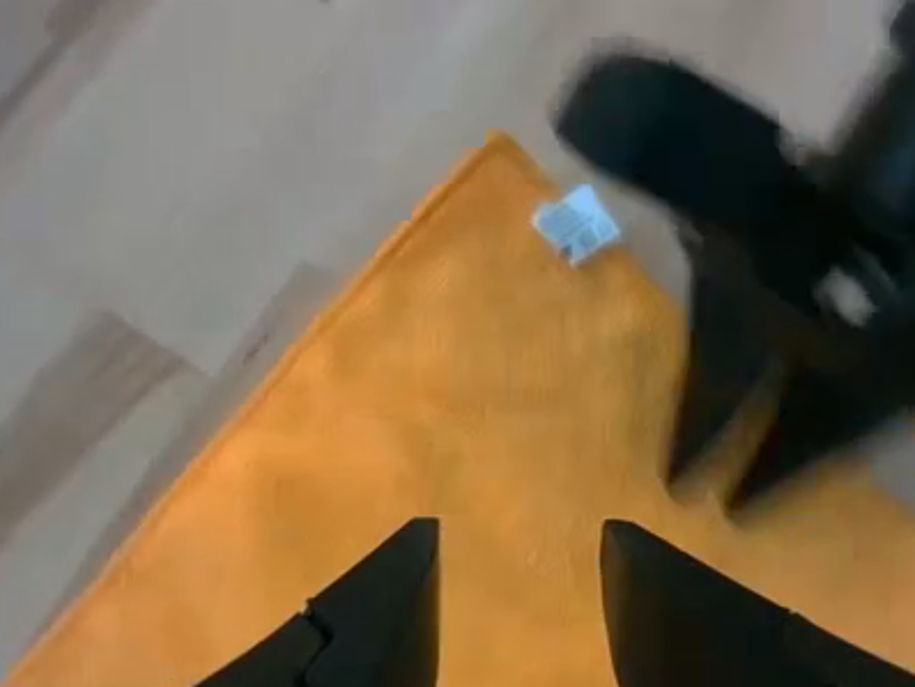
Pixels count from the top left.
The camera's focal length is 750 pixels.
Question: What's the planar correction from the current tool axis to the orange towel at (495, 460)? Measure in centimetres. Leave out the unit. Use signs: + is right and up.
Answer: [0.3, -4.2]

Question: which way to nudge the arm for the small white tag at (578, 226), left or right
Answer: right

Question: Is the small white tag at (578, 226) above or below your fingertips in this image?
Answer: above

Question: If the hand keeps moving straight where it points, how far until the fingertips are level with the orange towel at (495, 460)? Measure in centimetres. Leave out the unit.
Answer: 13.4

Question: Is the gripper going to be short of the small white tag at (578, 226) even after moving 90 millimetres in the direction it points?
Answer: yes

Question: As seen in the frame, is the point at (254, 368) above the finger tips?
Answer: yes

